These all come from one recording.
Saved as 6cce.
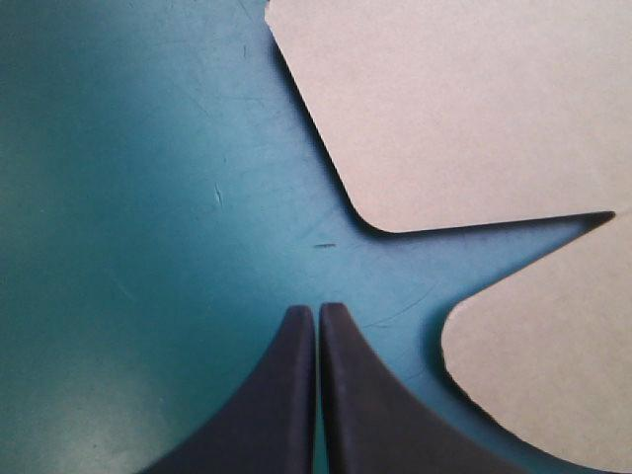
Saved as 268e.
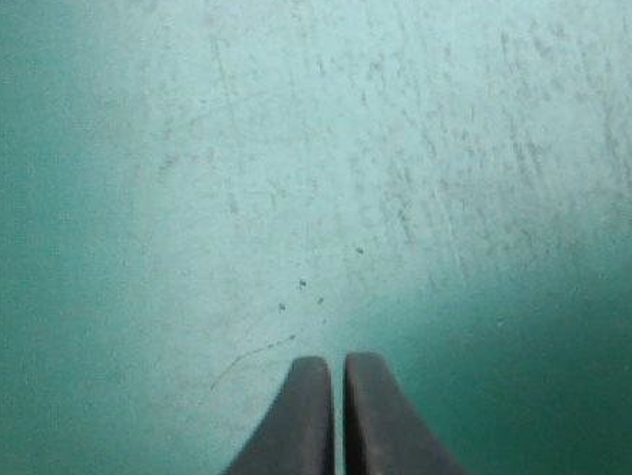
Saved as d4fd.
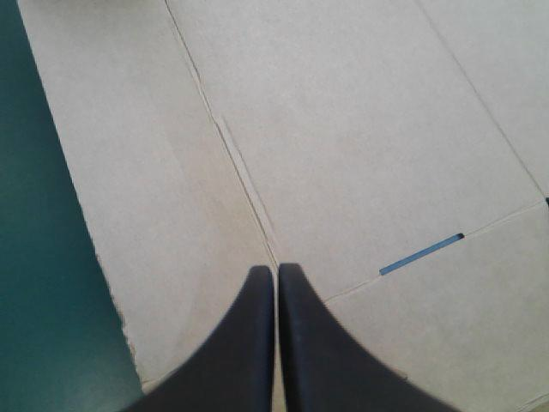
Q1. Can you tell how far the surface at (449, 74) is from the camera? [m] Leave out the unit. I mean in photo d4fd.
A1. 0.306

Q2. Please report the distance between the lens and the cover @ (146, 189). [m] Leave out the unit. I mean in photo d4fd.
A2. 0.290

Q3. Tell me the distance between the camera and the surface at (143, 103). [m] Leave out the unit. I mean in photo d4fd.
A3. 0.309

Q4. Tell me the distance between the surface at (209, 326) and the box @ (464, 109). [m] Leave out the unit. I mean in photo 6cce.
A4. 0.147

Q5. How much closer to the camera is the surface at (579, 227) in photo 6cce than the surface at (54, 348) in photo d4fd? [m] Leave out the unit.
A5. 0.055

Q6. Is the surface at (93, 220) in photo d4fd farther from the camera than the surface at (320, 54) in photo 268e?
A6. nope

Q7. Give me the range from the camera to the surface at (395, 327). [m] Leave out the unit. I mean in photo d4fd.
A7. 0.262

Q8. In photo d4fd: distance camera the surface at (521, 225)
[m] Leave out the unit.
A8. 0.276

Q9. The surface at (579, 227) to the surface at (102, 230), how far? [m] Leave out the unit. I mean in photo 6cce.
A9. 0.204

